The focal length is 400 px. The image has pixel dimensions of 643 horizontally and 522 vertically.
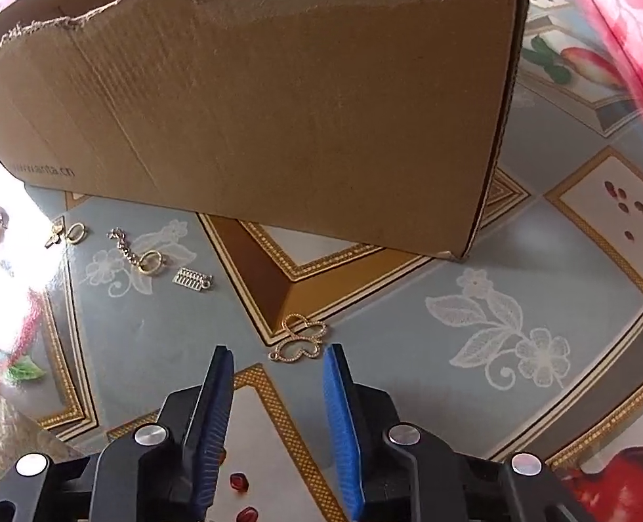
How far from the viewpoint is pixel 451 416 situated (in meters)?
0.14

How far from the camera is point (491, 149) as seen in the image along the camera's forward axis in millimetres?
113

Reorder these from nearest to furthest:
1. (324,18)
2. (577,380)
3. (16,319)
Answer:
(324,18), (577,380), (16,319)

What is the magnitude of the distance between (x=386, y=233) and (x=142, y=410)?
0.13 meters

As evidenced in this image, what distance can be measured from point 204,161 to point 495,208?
0.443 feet

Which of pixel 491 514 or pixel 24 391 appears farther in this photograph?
pixel 24 391

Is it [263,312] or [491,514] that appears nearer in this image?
[491,514]

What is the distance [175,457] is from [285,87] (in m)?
0.11

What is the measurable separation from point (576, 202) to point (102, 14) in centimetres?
22.3

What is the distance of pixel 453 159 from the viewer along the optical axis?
122mm

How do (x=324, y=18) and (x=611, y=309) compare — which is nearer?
(x=324, y=18)

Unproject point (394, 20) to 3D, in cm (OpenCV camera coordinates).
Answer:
(2.0, -6.0, 8.7)

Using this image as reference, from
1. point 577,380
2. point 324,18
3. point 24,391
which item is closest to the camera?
point 324,18

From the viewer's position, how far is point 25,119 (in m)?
0.17

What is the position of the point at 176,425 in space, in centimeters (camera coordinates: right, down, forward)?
(-3.2, 3.8, 8.2)

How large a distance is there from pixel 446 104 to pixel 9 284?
0.821 feet

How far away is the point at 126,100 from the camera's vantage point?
5.42 inches

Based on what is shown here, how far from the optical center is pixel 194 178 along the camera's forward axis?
0.17 m

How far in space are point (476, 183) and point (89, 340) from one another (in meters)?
0.18

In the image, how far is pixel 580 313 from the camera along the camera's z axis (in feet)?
0.48

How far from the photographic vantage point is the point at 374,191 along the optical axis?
146 mm

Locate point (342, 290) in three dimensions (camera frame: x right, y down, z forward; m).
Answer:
(0.009, 0.012, 0.168)

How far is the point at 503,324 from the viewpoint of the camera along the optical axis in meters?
0.15
